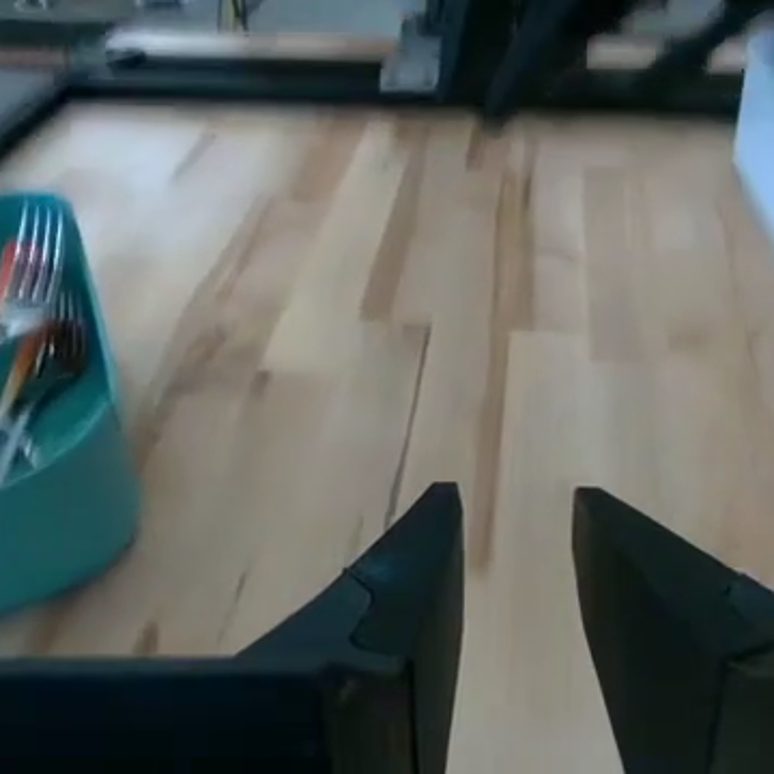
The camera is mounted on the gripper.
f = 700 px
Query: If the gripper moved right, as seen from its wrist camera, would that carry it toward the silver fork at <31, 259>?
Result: no
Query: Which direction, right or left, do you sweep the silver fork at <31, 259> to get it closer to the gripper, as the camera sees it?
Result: right
